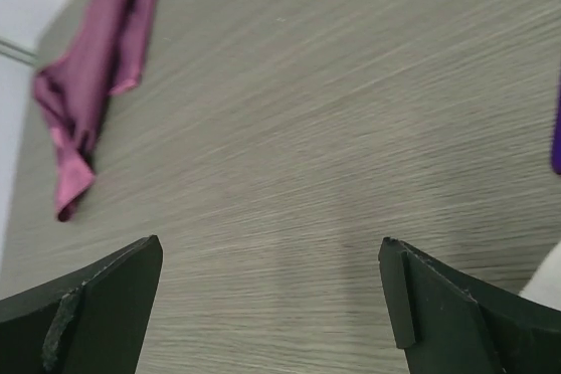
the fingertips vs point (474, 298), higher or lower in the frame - Higher
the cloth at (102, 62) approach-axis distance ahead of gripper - 36.4 centimeters
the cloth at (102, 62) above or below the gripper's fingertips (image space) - Above
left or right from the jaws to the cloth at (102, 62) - Left
